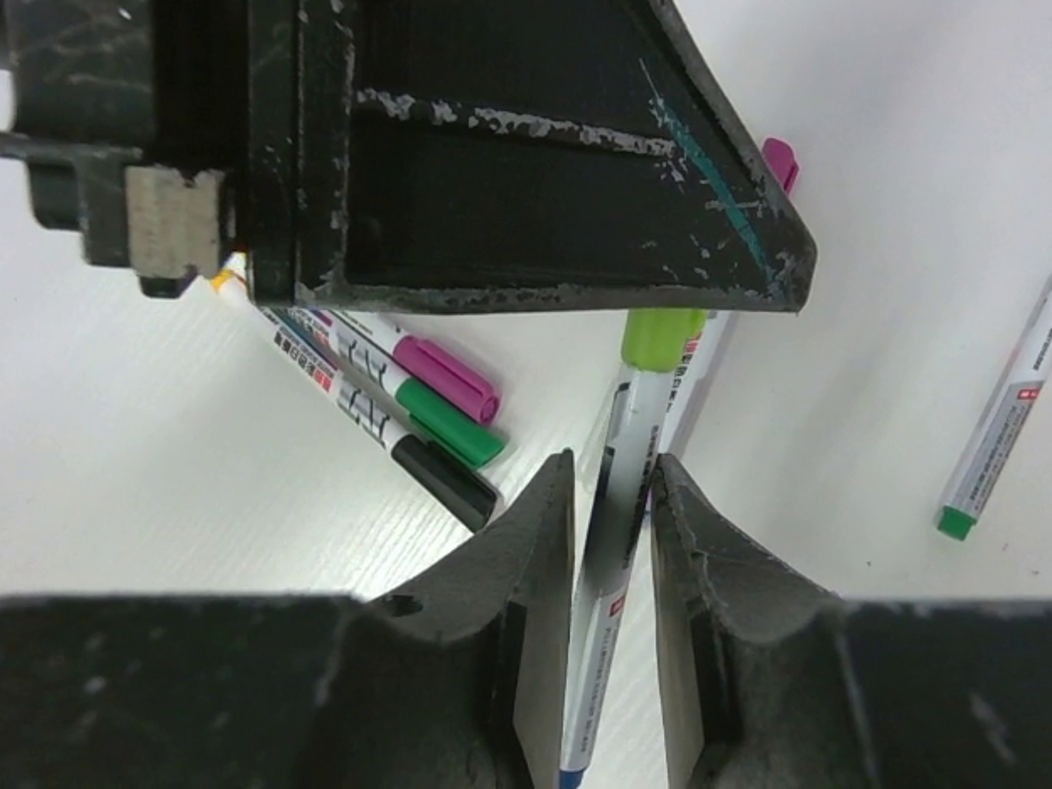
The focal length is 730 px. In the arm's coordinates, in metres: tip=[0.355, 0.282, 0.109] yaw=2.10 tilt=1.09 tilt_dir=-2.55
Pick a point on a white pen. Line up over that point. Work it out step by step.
White pen: at (1051, 321)
Where the gripper would land: (610, 469)
Gap right in the image ~ 0.133 m
Gap up in the image ~ 0.054 m
Image right, in the arm's axes = (cos(yaw), sin(yaw)) = (cos(2.10), sin(2.10)) = (-0.505, 0.863)
Image up, in the arm's axes = (-sin(yaw), cos(yaw)) = (-0.863, -0.505)
Move = gap right * image right + gap up * image up = 0.133 * (-0.505, 0.863) + 0.054 * (-0.863, -0.505) = (-0.114, 0.088) m
Target = tip + move = (0.355, 0.282) + (-0.114, 0.088) = (0.241, 0.370) m
Length of the move = sqrt((-0.114)**2 + 0.088**2) = 0.144 m
Lined up already (within 0.02 m)? 0.144 >= 0.02, so no
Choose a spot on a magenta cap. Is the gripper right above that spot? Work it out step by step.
Magenta cap: at (420, 358)
Where the gripper would land: (610, 469)
Gap right in the image ~ -0.077 m
Gap up in the image ~ 0.046 m
Image right, in the arm's axes = (cos(yaw), sin(yaw)) = (cos(2.10), sin(2.10)) = (-0.505, 0.863)
Image up, in the arm's axes = (-sin(yaw), cos(yaw)) = (-0.863, -0.505)
Move = gap right * image right + gap up * image up = -0.077 * (-0.505, 0.863) + 0.046 * (-0.863, -0.505) = (-0.001, -0.090) m
Target = tip + move = (0.355, 0.282) + (-0.001, -0.090) = (0.354, 0.192) m
Length of the move = sqrt((-0.001)**2 + (-0.090)**2) = 0.090 m
Lined up (within 0.02 m)? 0.090 >= 0.02, so no
